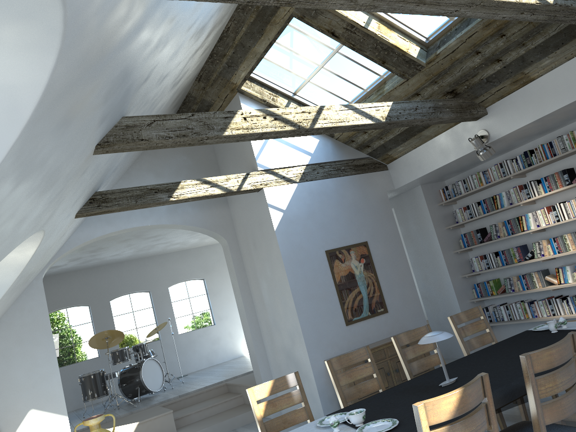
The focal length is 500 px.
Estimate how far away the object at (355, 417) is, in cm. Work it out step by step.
Edges: (345, 417), (365, 417)
Actual size ≈ 12.3 cm
Size in pixels = 365 − 345 = 20 px
Distance = focal length × actual size ÷ size in pixels = 500 × 12.3 ÷ 20 = 307.5 cm
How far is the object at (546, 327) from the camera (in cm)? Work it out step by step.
Edges: (531, 328), (561, 325)
Actual size ≈ 27.3 cm
Size in pixels = √((561 − 531)² + (328 − 325)²) = 30 px
Distance = focal length × actual size ÷ size in pixels = 500 × 27.3 ÷ 30 = 455.0 cm
